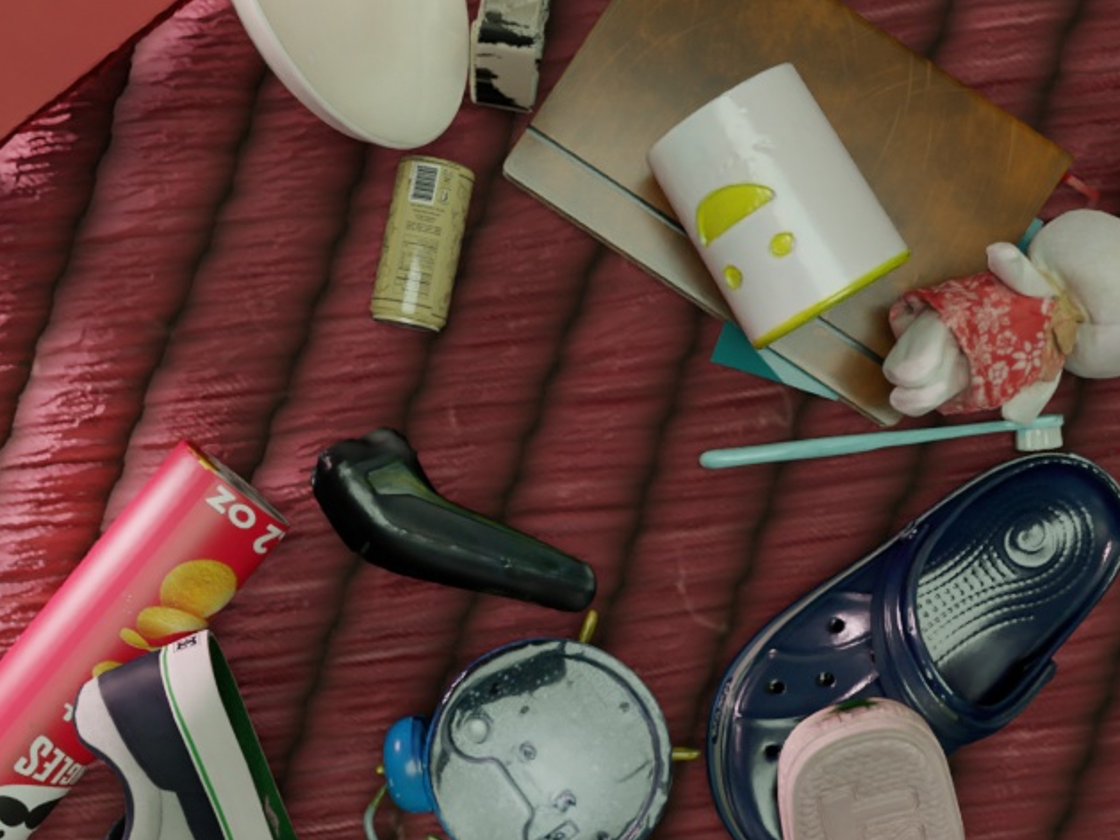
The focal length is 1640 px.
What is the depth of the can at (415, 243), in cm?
80.1
